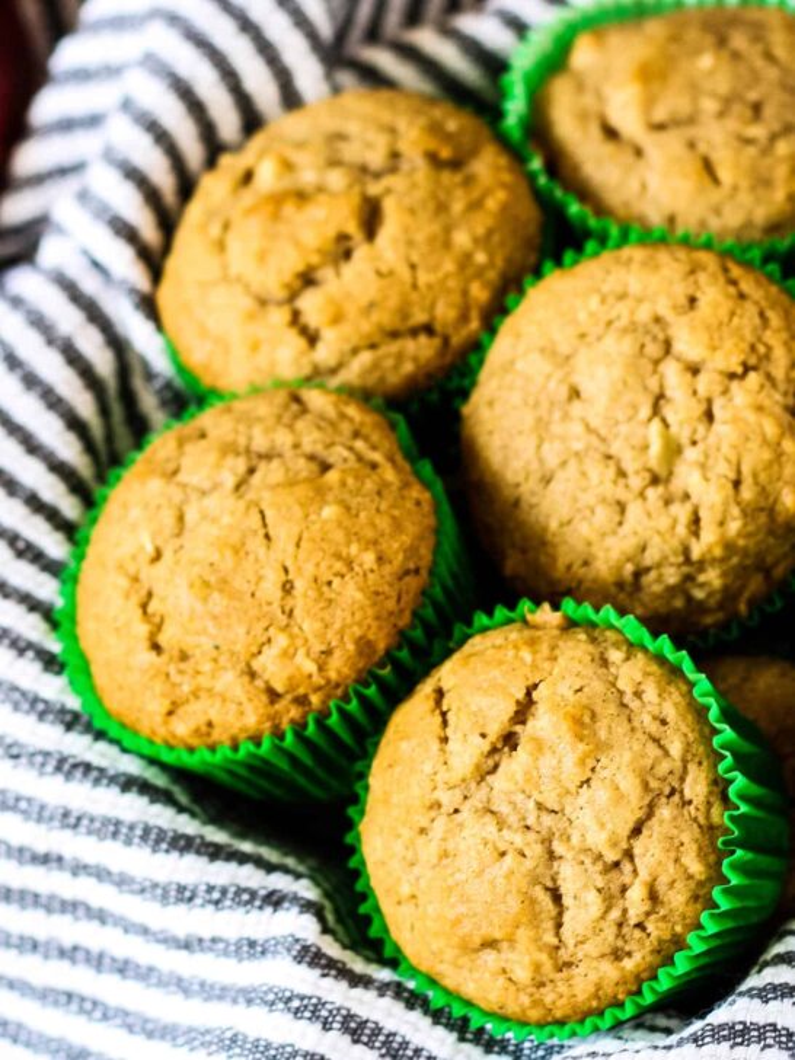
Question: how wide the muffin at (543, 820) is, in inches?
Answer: Around 2.6 inches.

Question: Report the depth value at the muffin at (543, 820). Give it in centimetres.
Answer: Around 33.3 centimetres.

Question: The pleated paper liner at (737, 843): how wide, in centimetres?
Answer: Around 7.1 centimetres.

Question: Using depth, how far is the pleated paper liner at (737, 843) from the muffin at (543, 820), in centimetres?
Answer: Around 3.3 centimetres.

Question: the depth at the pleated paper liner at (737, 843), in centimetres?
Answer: Around 33.6 centimetres.

